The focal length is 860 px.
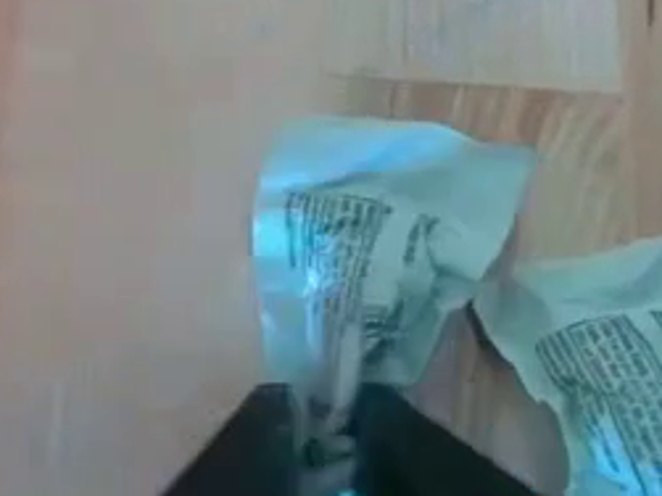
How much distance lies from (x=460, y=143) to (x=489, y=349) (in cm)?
2.8

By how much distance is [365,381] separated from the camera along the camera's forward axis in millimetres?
107

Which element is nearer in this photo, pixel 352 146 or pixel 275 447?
pixel 275 447

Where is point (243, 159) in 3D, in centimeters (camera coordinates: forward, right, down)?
(11.6, -1.2, -1.2)

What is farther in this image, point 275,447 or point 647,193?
point 647,193

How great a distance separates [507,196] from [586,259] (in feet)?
0.047

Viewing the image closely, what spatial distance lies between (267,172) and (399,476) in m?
0.047

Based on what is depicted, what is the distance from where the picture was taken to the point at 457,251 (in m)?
0.112

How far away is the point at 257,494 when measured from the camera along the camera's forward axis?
2.91 inches

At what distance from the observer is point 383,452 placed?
89 mm

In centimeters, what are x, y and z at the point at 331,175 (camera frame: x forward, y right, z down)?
(11.2, 0.0, -0.9)

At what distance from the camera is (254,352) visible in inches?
4.36

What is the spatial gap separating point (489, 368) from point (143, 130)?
0.056 m

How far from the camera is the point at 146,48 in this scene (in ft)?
0.385

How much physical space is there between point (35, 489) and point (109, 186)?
0.132 ft

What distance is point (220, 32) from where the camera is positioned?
0.119 meters

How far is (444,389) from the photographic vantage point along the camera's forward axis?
4.46 inches

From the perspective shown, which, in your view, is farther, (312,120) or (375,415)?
(312,120)

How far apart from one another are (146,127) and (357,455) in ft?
0.169

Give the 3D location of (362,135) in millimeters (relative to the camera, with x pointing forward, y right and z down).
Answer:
(114, 4, -15)

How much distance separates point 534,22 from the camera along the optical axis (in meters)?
0.126
